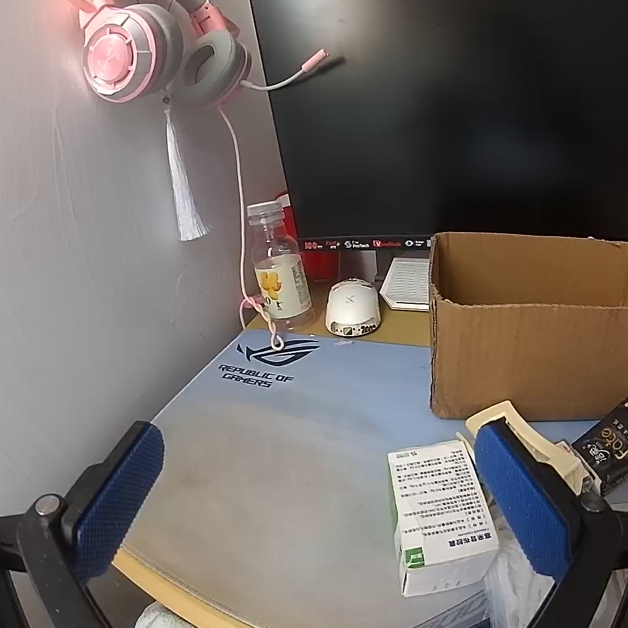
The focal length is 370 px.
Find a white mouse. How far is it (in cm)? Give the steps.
Pixel: (352, 307)
Opposite edges: (326, 308), (379, 308)
Span in pixels = 379 - 326 = 53 px
Physical span: about 6.1 cm
Distance = focal length * physical span / span in pixels = 370 * 6.1 / 53 = 42.6 cm
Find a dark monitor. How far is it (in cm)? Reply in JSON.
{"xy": [505, 94], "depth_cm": 25.7}
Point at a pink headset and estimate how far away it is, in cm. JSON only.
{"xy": [146, 40], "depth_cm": 20.9}
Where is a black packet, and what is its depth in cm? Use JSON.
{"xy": [618, 444], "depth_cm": 17.4}
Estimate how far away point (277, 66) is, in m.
0.30
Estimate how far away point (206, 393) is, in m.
0.35
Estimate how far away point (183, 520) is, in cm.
21.9
